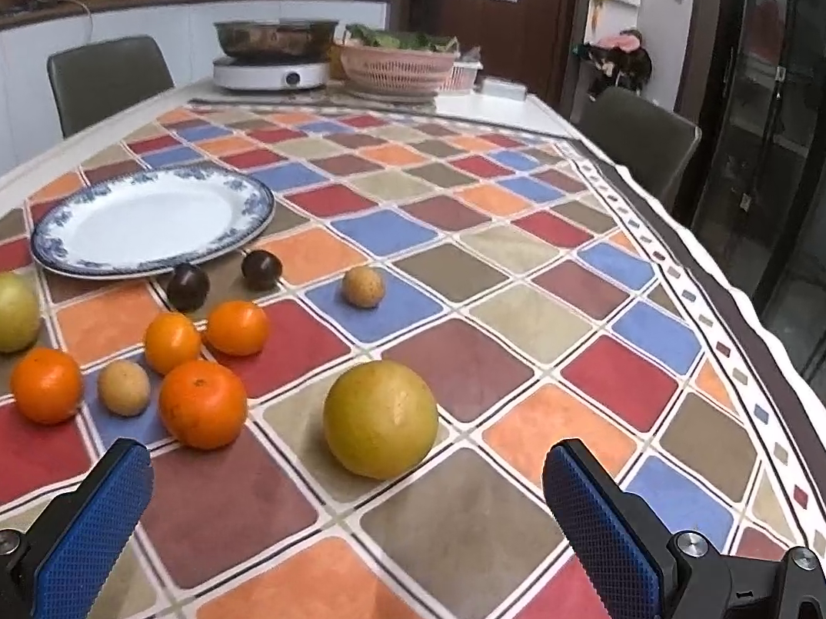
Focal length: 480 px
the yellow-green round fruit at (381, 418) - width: 4.7 cm
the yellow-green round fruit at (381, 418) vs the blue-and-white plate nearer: the yellow-green round fruit
